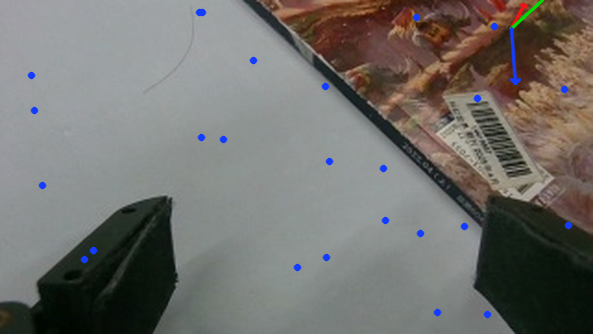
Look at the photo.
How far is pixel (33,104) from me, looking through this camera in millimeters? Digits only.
138
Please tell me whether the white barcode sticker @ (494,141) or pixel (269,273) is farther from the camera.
white barcode sticker @ (494,141)
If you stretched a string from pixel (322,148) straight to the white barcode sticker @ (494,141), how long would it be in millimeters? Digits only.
58
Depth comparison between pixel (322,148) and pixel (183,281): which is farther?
pixel (322,148)
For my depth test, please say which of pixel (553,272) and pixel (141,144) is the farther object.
pixel (141,144)
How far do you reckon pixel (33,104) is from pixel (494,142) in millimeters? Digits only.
158
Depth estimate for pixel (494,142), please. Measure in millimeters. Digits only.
136
